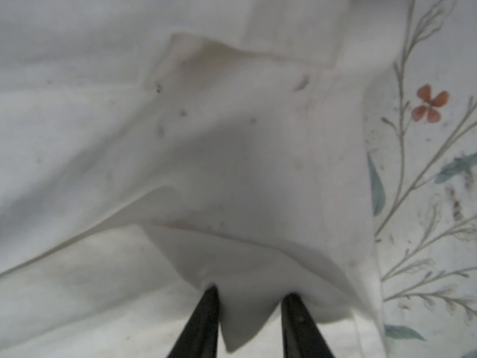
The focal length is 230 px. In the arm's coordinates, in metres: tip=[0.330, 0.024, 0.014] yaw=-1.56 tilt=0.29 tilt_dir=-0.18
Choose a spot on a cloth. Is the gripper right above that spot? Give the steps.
Cloth: pixel (151, 155)
Where the gripper would land: (250, 293)
Error right in the image ~ -0.035 m
Error up in the image ~ 0.056 m
Image right, in the arm's axes = (cos(yaw), sin(yaw)) = (cos(-1.56), sin(-1.56)) = (0.011, -1.000)
Image up, in the arm's axes = (-sin(yaw), cos(yaw)) = (1.000, 0.011)
Move = error right * image right + error up * image up = -0.035 * (0.011, -1.000) + 0.056 * (1.000, 0.011) = (0.056, 0.036) m
Goal = tip + move = (0.330, 0.024) + (0.056, 0.036) = (0.386, 0.060) m
Distance to move = sqrt(0.056**2 + 0.036**2) = 0.067 m
Lined up (within 0.02 m)? 0.067 >= 0.02, so no
